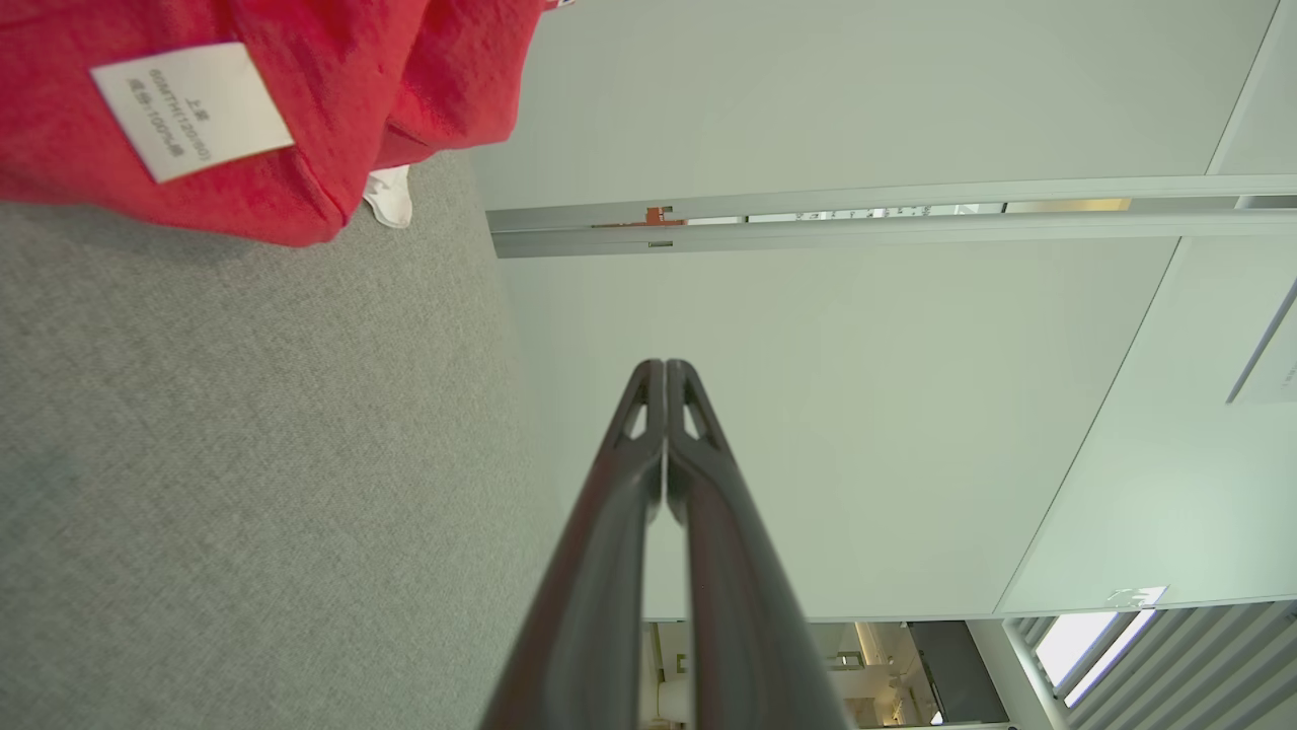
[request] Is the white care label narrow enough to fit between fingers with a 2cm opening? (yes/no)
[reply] No.
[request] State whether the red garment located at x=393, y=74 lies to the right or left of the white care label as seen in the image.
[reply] Right.
